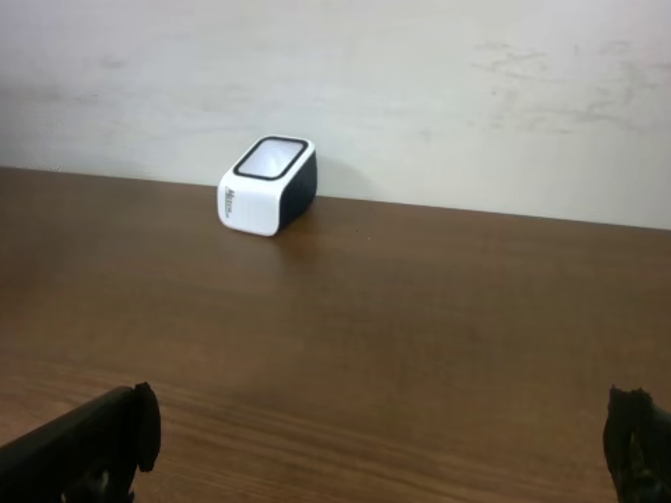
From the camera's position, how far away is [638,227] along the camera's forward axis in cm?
55.1

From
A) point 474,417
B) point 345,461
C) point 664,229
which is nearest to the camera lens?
point 345,461

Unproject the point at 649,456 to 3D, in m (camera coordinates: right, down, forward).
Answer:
(0.055, 0.036, 0.075)

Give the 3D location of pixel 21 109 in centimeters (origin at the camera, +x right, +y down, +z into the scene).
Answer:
(-50.0, -22.7, 75.8)

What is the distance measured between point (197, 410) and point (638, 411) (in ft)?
0.98

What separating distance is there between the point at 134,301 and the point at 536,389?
364mm

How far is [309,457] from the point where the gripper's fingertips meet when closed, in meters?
0.21

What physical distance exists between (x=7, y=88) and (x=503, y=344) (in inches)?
32.54

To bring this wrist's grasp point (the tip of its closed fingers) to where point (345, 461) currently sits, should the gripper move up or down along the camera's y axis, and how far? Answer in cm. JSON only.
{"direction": "down", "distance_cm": 9.5}

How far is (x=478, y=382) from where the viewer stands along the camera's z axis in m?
0.33

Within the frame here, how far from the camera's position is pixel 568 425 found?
0.966ft

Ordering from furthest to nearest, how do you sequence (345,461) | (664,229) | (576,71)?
(664,229) → (576,71) → (345,461)

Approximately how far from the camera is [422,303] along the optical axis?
42.3cm

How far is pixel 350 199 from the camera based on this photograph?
0.66 m

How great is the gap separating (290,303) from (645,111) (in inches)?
17.85

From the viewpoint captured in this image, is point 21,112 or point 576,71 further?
point 21,112

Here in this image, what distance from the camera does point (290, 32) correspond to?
0.57 m

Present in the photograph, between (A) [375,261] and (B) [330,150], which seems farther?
(B) [330,150]

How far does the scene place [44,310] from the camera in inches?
17.26

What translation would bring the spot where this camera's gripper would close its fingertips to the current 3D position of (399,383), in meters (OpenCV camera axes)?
(0.041, 0.064, 0.241)

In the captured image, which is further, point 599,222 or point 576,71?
point 599,222

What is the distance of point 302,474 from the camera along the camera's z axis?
275 mm

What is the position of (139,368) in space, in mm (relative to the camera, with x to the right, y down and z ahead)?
(-152, 91, 364)

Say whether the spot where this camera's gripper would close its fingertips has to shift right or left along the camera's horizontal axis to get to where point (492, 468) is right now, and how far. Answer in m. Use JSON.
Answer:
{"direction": "right", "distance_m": 0.089}

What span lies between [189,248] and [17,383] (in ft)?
0.73

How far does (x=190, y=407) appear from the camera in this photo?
0.33 m

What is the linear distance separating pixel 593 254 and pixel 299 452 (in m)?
0.39
